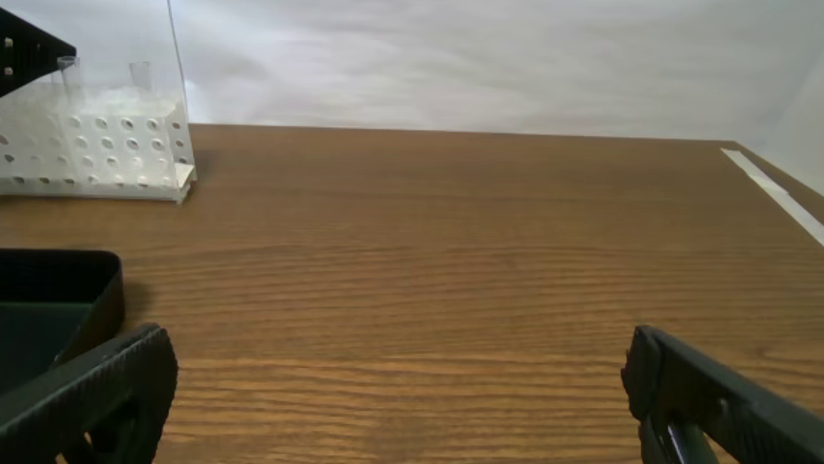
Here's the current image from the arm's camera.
Does aligning the hand with the tray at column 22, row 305 involve moving right? Yes or no?
=> No
Along the gripper's pointing direction, how far is the fingertip plane from the tray? (in millimeters) Roughly is fine.
=> 180 mm
What forward advance puts the fingertips level with the rack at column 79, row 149? (in millimeters) Roughly is fine.
=> 322 mm
